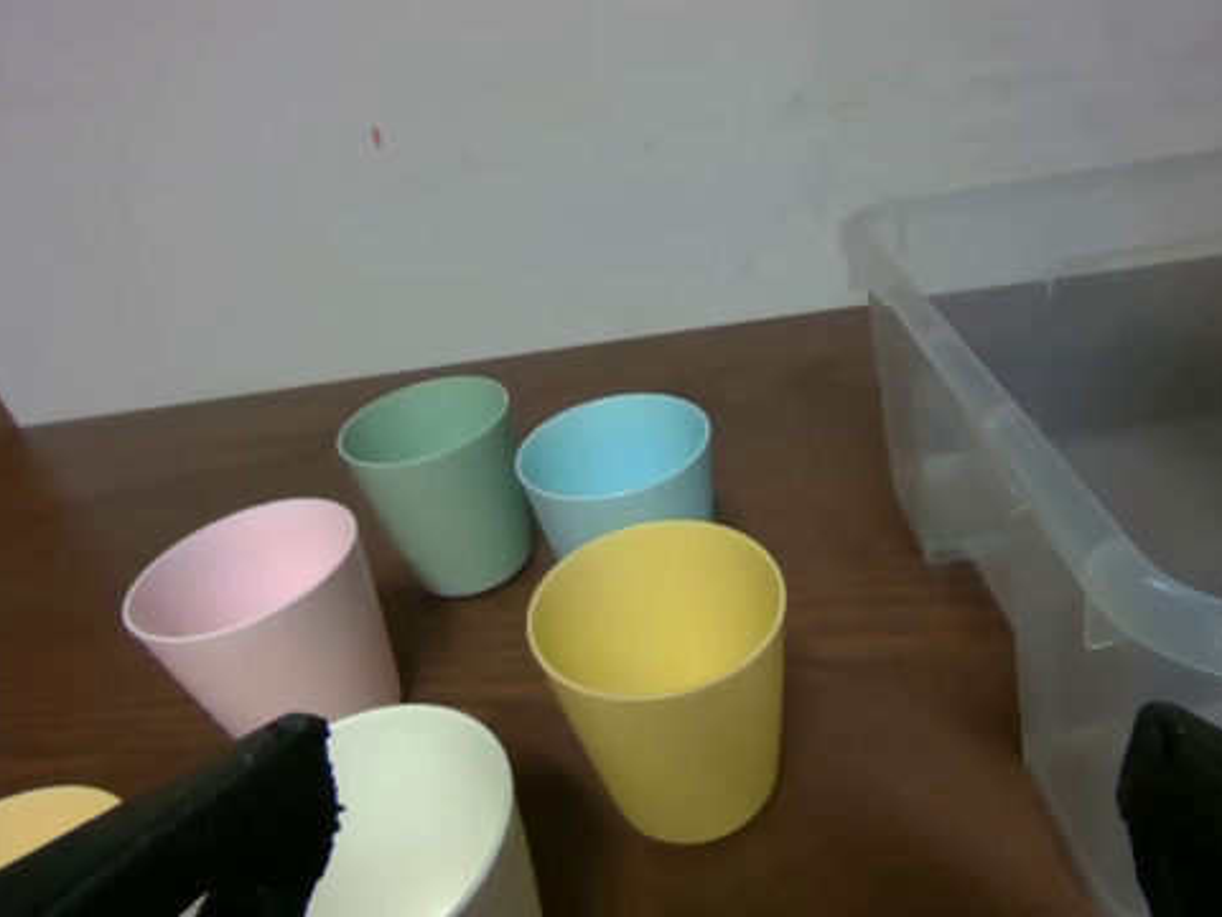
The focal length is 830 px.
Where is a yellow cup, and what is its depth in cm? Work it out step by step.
Location: (658, 610)
Endpoints: (615, 532), (759, 808)
Span in the image = √((759 - 615)² + (808 - 532)²) = 311 px
True span ≈ 10.0 cm
Distance = focal length · true span / span in the image = 830 · 10.0 / 311 = 26.7 cm
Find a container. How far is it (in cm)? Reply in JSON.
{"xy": [1108, 304], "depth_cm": 38.2}
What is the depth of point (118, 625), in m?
0.405
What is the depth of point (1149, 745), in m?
0.080
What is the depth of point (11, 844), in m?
0.213
